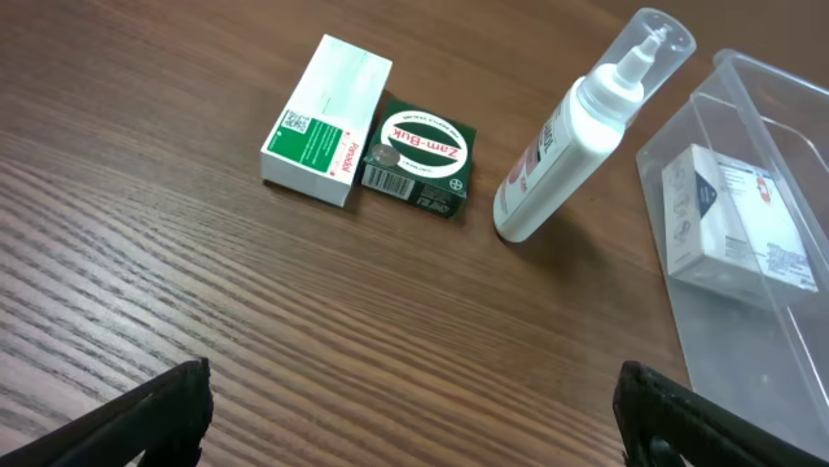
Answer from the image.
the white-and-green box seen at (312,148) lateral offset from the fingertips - 5.6 cm left
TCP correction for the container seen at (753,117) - 20.8 cm right, 2.4 cm up
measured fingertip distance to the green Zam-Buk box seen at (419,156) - 18.0 cm
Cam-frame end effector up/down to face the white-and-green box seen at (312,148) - up
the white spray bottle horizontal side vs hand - right
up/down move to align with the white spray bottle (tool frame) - 2.8 cm up
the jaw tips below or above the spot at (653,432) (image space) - above
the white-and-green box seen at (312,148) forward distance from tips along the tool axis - 16.0 cm
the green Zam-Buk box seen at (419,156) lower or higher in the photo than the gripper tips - higher
